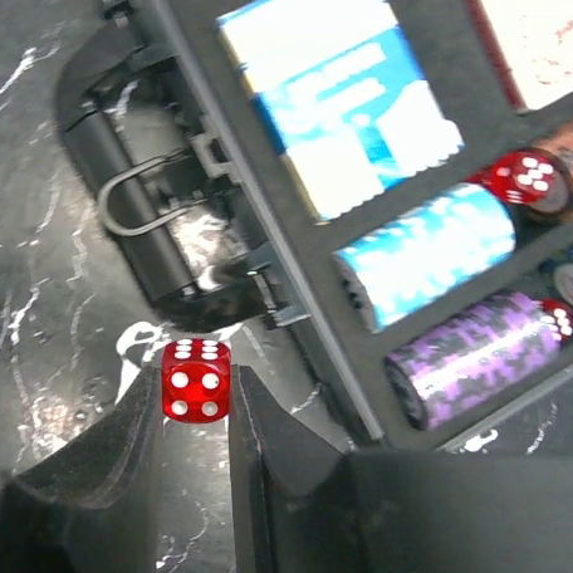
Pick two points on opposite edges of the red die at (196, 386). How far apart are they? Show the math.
Physical span ≈ 2.3 cm
Opposite edges: (196, 338), (196, 422)
Apparent span = 422 - 338 = 84 px
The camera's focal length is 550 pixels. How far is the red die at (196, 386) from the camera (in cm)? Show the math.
Distance from the camera = focal length * physical span / apparent span = 550 * 2.3 / 84 = 15.1 cm
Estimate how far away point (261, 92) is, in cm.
21.3
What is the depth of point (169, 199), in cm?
25.2
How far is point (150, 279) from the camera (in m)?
0.26
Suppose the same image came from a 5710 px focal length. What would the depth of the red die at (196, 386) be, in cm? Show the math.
Distance from the camera = focal length * physical span / apparent span = 5710 * 2.3 / 84 = 156.3 cm
